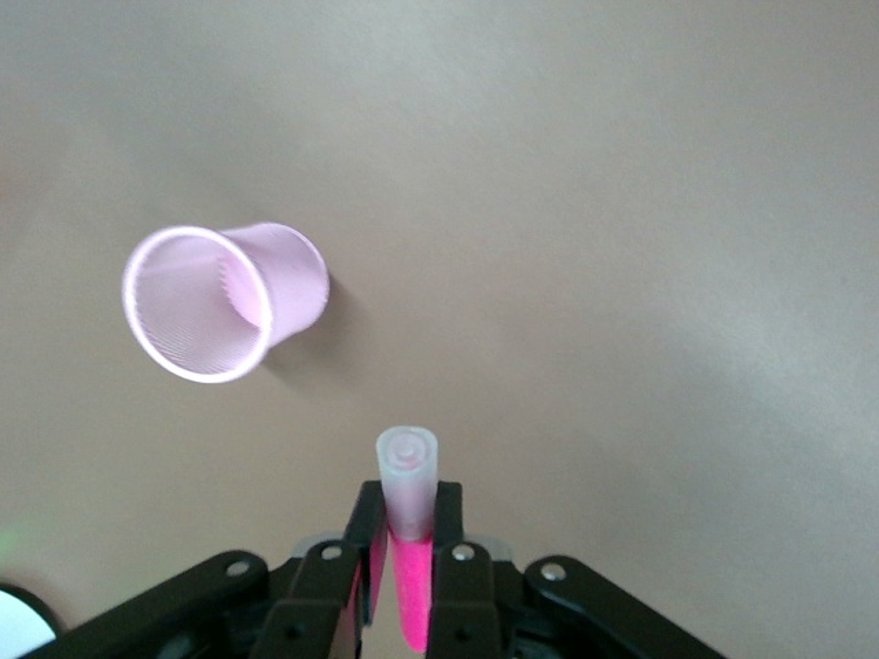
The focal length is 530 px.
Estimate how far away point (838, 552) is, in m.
0.381
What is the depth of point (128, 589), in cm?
49.7
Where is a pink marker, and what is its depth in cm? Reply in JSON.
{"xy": [404, 446], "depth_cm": 15.2}
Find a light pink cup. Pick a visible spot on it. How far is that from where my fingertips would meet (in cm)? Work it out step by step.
Where the fingertips would meet: pixel (409, 536), depth: about 16.4 cm
Light pink cup: pixel (212, 298), depth: about 37.8 cm
Forward = object depth - fingertip depth = 37.8 - 16.4 = 21.4 cm
Right of the fingertips: about -15.4 cm
Down from the fingertips: about -8.8 cm
Total distance = sqrt(forward^2 + right^2 + down^2) = sqrt(21.4^2 + (-15.4)^2 + (-8.8)^2) = 27.8 cm
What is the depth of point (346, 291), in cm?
38.4
